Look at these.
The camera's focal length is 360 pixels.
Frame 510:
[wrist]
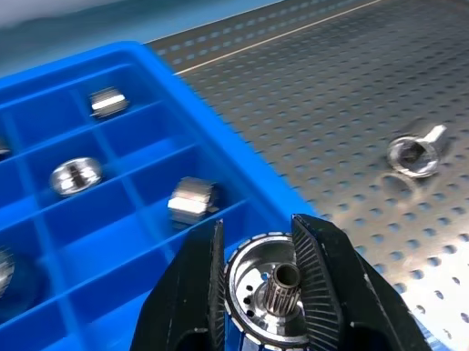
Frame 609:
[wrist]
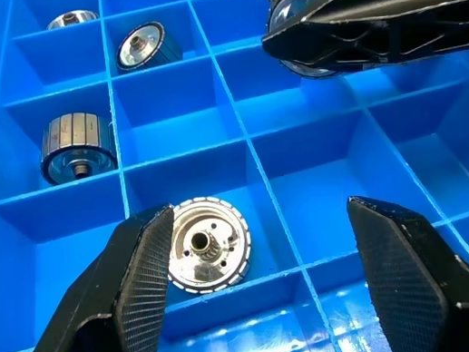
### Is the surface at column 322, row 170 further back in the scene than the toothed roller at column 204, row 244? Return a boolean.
True

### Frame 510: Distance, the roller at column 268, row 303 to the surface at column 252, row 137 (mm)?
About 226 mm, straight-line.

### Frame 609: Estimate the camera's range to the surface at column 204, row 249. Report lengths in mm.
Depth: 133 mm.

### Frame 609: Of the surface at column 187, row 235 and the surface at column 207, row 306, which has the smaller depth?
The surface at column 207, row 306, I think.

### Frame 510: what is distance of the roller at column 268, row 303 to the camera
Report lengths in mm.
Estimated at 109 mm.

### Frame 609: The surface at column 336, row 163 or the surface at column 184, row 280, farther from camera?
My answer is the surface at column 336, row 163.

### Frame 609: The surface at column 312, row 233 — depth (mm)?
158 mm, roughly.

